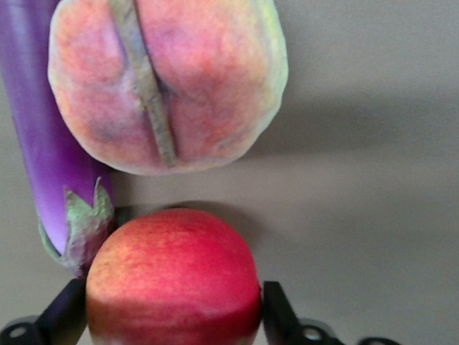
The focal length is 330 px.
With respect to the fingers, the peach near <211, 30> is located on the right.
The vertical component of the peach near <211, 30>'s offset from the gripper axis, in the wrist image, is 10.5cm up.
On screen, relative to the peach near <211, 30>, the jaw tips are lower.
